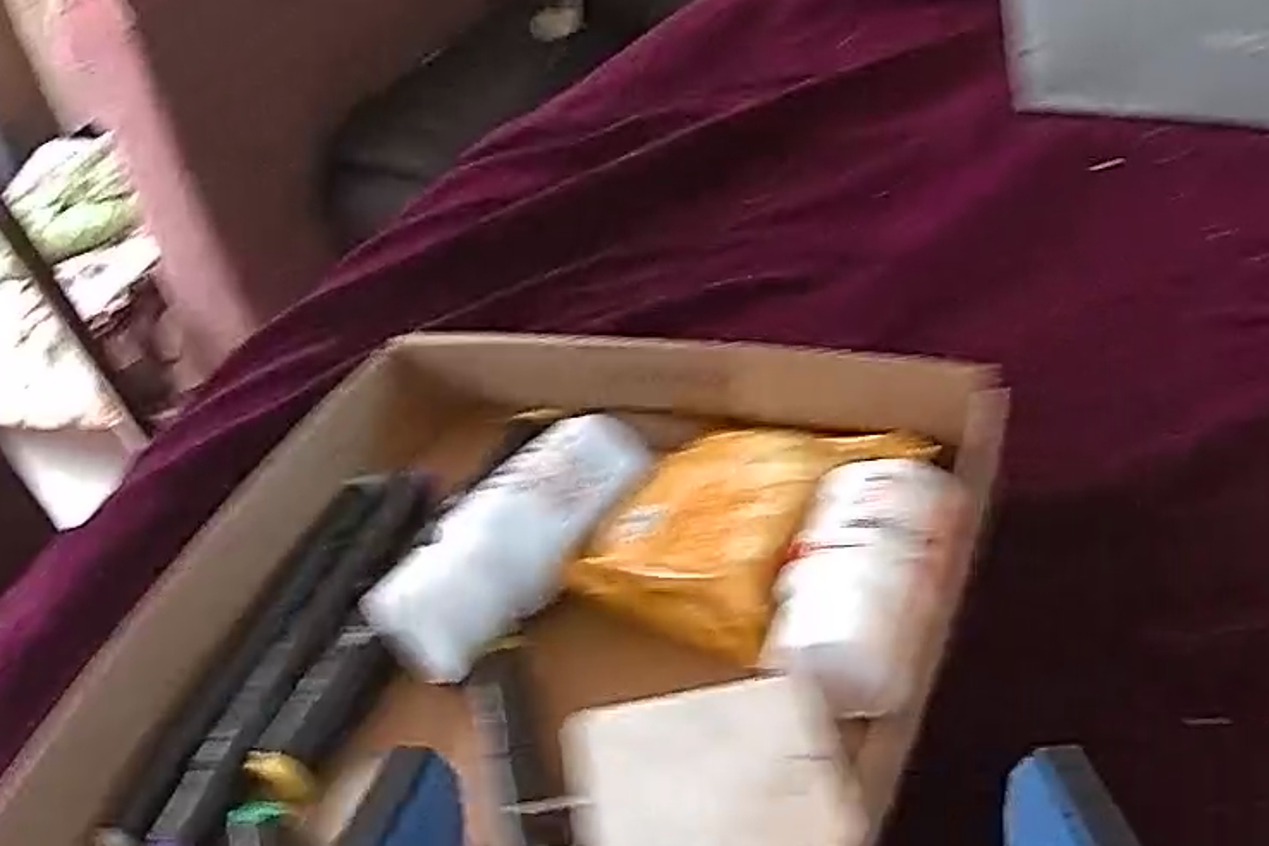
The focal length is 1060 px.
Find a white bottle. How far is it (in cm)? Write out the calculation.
Position in the image: (490, 563)
Edges: (398, 656), (627, 427)
Size in the image = sqrt((627 - 398)**2 + (656 - 427)**2) = 324 px
True size ~ 8.6 cm
Distance from the camera = focal length * true size / size in the image = 1060 * 8.6 / 324 = 28.1 cm
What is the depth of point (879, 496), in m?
0.244
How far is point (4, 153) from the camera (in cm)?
248.8
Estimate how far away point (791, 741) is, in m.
0.210
